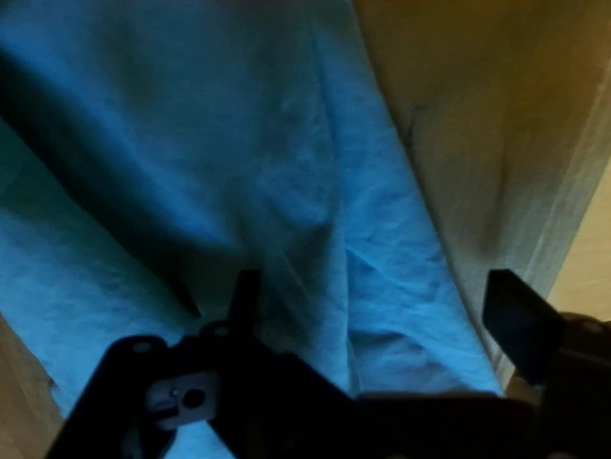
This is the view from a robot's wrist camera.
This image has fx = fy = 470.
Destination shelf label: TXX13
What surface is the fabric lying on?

A brown, wooden-looking surface

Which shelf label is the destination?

TXX13

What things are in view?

A cloth, black gripper parts, and a wooden surface

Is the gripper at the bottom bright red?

No, the gripper is black.

How much is the distance from the spot at <172, 20> to the blue cloth seen at <235, 185>?

51 mm

